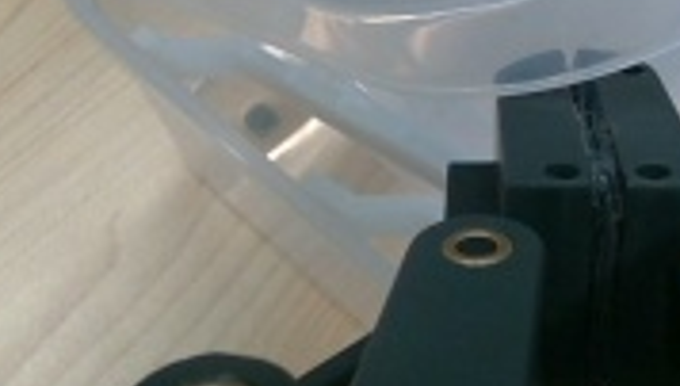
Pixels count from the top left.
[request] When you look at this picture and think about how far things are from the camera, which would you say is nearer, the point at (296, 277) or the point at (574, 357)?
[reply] The point at (574, 357).
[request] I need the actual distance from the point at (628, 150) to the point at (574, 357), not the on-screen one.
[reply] 2.4 cm.
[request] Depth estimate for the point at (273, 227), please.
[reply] 28.4 cm.
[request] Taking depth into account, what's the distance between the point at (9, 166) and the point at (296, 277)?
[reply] 10.5 cm.
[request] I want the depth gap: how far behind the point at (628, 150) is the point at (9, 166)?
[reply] 21.6 cm.
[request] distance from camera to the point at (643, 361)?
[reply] 8.7 cm.
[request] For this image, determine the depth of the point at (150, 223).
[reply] 29.4 cm.
